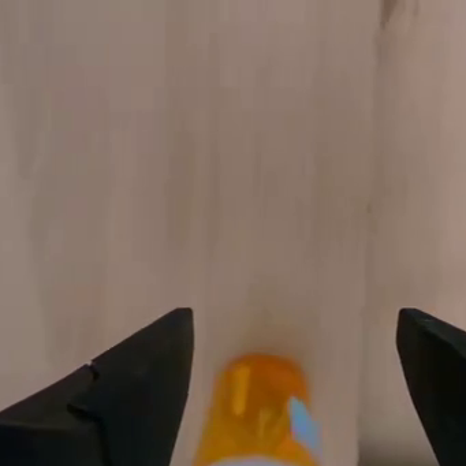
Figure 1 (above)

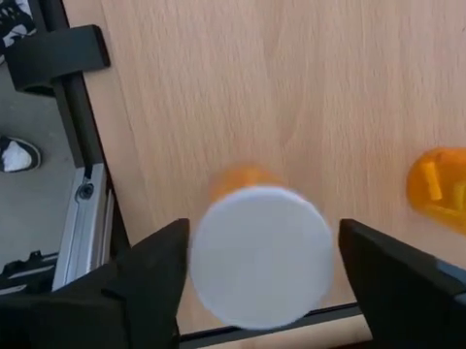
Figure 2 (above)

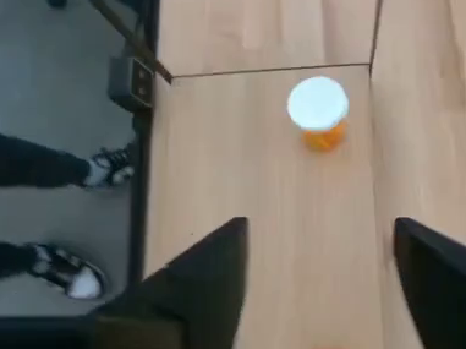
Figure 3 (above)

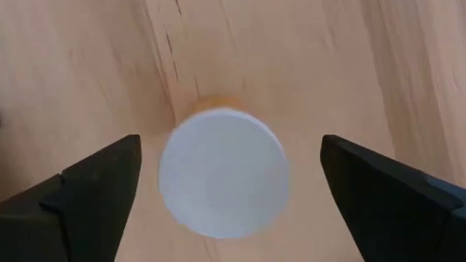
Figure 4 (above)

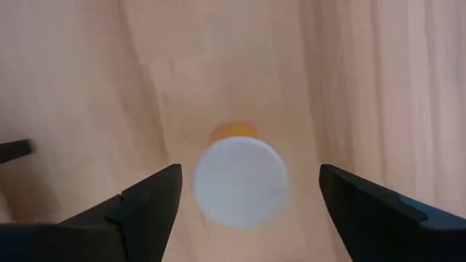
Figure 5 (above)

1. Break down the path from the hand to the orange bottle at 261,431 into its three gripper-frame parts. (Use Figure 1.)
left 0.4 inches; down 1.5 inches; forward 0.2 inches
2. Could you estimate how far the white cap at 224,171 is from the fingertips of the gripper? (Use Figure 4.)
0.5 inches
